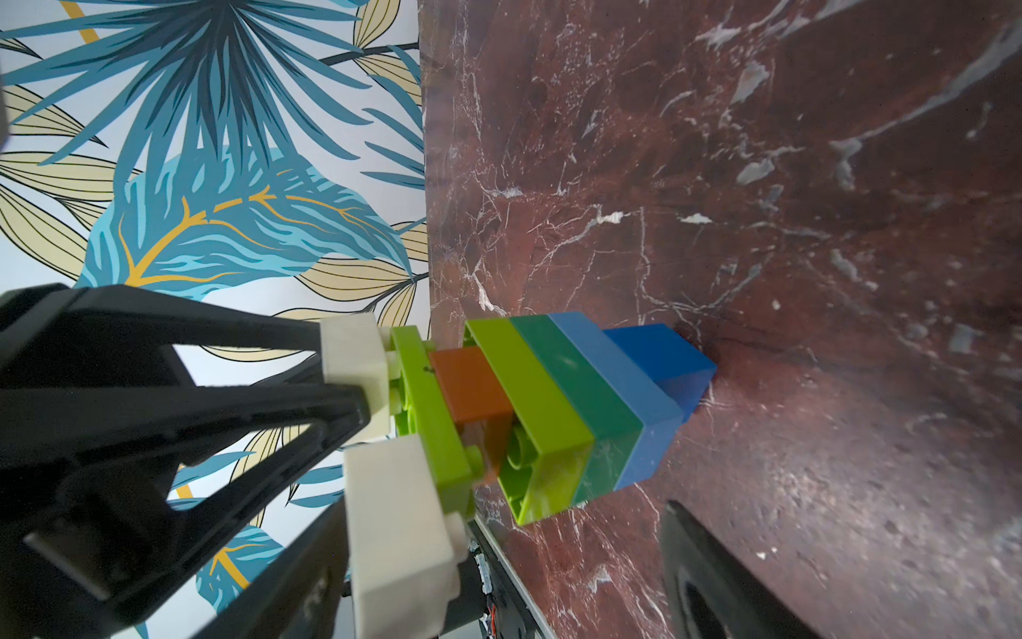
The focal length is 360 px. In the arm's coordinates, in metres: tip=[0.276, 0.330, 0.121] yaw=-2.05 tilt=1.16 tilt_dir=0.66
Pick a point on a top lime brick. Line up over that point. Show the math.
Top lime brick: at (426, 409)
Spot straight below the gripper: (757, 444)
Error right in the picture ~ -0.017 m
Error up in the picture ~ 0.025 m
Picture right, in the arm's axes = (cos(yaw), sin(yaw)) = (cos(-2.05), sin(-2.05)) = (-0.461, -0.887)
Picture up, in the arm's axes = (-sin(yaw), cos(yaw)) = (0.887, -0.461)
Move = error right * picture right + error up * picture up = -0.017 * (-0.461, -0.887) + 0.025 * (0.887, -0.461) = (0.030, 0.004) m
New position = tip + move = (0.276, 0.330) + (0.030, 0.004) = (0.306, 0.334) m
Distance to move = sqrt(0.030**2 + 0.004**2) = 0.030 m
Lined up already (within 0.02 m)? 0.030 >= 0.02, so no
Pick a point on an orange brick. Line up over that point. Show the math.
Orange brick: at (470, 381)
Spot straight below the gripper: (757, 444)
Error right in the picture ~ -0.024 m
Error up in the picture ~ 0.029 m
Picture right, in the arm's axes = (cos(yaw), sin(yaw)) = (cos(-2.05), sin(-2.05)) = (-0.461, -0.887)
Picture up, in the arm's axes = (-sin(yaw), cos(yaw)) = (0.887, -0.461)
Move = error right * picture right + error up * picture up = -0.024 * (-0.461, -0.887) + 0.029 * (0.887, -0.461) = (0.037, 0.008) m
New position = tip + move = (0.276, 0.330) + (0.037, 0.008) = (0.313, 0.338) m
Distance to move = sqrt(0.037**2 + 0.008**2) = 0.038 m
Lined up already (within 0.02 m)? 0.038 >= 0.02, so no
